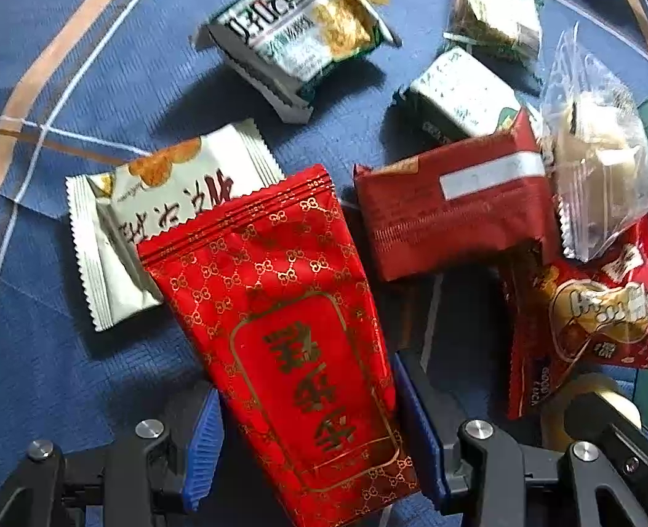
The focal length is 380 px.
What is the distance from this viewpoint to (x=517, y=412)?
0.437 feet

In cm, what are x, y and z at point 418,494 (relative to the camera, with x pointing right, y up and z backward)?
(4.0, -9.6, -13.3)

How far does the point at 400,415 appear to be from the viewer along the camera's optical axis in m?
0.106

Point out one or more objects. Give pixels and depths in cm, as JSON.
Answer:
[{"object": "blue cloth", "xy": [4, 220], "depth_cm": 13.9}, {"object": "green-and-white packet", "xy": [298, 29], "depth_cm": 13.7}, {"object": "dark red packet", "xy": [453, 207], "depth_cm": 12.2}, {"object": "white packet", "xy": [163, 207], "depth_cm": 13.0}]

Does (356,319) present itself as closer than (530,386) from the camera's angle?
Yes

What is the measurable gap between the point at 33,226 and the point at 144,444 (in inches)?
5.27

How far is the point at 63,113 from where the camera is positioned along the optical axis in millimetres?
152

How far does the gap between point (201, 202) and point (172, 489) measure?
0.317 ft

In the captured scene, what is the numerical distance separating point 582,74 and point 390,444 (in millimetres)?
144

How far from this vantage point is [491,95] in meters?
0.143

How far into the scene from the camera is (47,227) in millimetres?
141

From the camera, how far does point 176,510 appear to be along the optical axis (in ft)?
0.207

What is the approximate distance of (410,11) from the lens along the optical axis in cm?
17.8

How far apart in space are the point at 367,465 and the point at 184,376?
7.7 centimetres

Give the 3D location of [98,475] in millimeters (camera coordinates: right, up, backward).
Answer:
(-50, -48, -64)

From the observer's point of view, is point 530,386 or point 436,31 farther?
point 436,31

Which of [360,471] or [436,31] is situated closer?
[360,471]

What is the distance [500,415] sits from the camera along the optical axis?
0.142m
